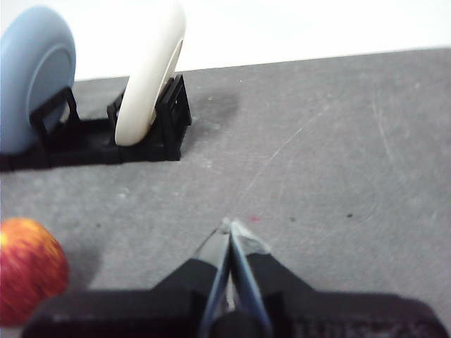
To avoid the apple, the gripper should sidestep right.
Toward the light blue plate located at (x=38, y=46), the apple must move in the image in this vertical direction: up.
Pushing the apple to the light blue plate located at (x=38, y=46) moves it, in depth from the camera, farther
On the horizontal axis of the image, the gripper is positioned relative to the light blue plate located at (x=38, y=46) on the right.
